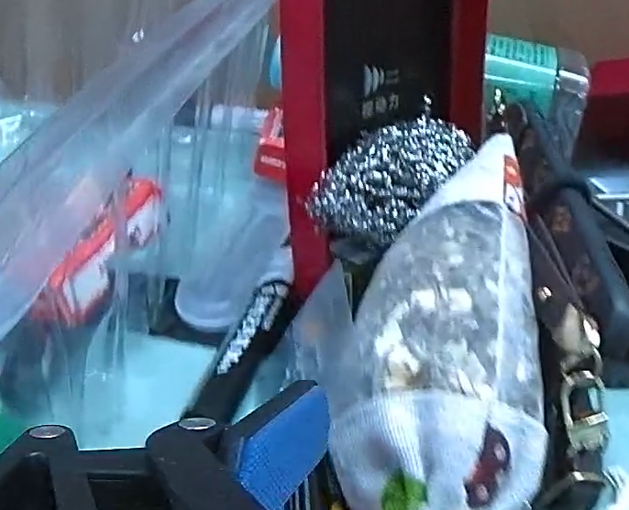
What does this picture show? A cluttered light blue surface holds a shiny steel wool scourer, a red and black upright object, a white patterned item with a see-through panel, a brown strap with metal hardware and some clear plastic, with a black and blue gripper at the lower left.
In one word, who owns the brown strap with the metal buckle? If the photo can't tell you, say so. Unknown
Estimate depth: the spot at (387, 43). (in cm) around 24.7cm
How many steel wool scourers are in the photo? Just one
